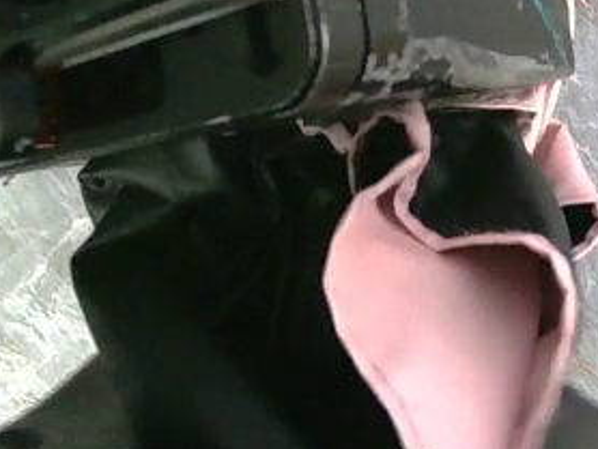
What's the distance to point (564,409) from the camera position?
Roughly 8 centimeters from the viewpoint.
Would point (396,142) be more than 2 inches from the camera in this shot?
yes
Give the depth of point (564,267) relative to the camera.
Maybe 9 centimeters.
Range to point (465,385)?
I'd estimate 8 centimeters.
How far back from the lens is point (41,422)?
About 8 centimeters.
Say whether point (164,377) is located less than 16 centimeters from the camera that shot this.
yes
